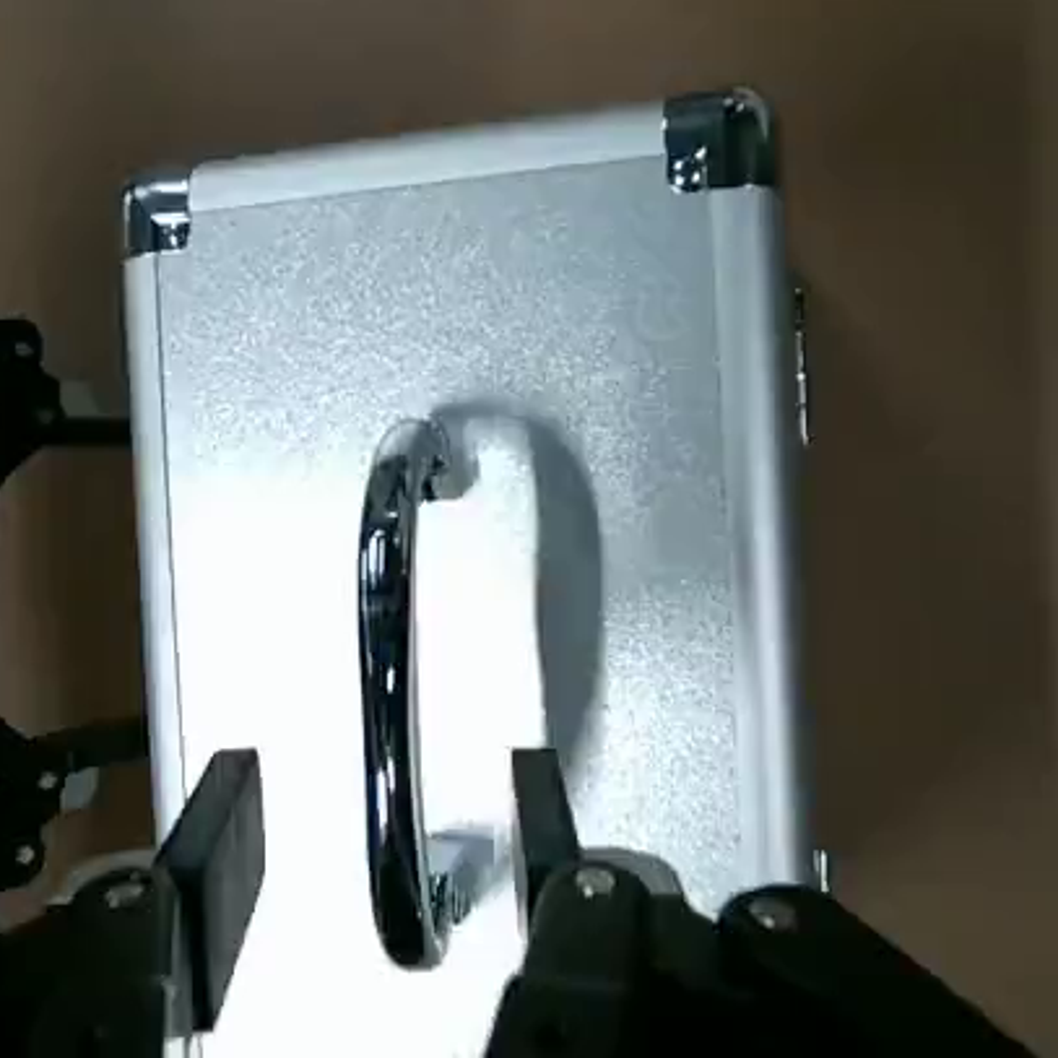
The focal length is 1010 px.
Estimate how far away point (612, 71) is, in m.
0.365
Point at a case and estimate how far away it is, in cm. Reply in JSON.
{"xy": [503, 344], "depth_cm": 21.9}
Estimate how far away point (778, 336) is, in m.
0.208
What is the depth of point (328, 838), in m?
0.233
